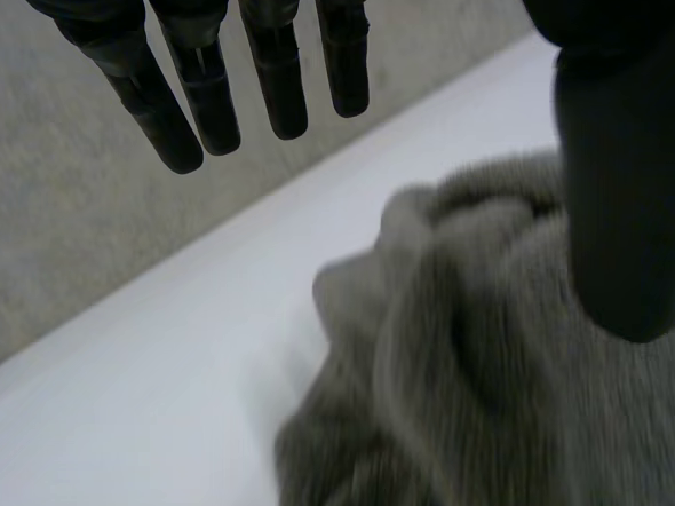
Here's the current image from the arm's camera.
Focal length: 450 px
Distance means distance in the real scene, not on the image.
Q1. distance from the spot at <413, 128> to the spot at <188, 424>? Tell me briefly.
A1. Best guess: 51.8 cm.

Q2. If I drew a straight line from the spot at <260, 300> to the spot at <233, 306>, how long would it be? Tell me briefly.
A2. Roughly 3.1 cm.

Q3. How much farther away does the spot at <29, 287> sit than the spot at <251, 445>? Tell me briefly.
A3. Estimated 39.0 cm.

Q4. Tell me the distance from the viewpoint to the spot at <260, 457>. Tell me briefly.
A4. Maybe 24.5 cm.

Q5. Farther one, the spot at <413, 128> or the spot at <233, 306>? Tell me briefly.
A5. The spot at <413, 128> is the farther one.

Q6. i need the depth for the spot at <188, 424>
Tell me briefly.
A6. The camera is 30.2 cm from the spot at <188, 424>.

